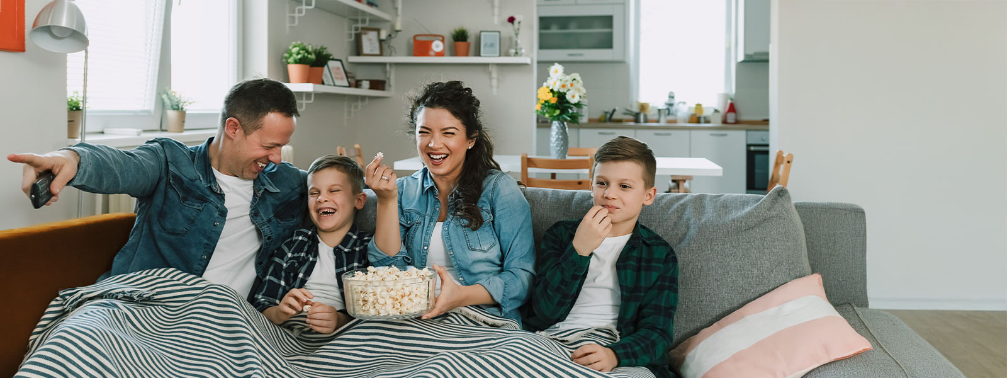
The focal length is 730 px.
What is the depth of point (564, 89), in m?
4.16
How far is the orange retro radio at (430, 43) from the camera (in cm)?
493.4
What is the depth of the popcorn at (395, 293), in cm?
145.2
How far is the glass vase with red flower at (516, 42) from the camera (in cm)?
494.1
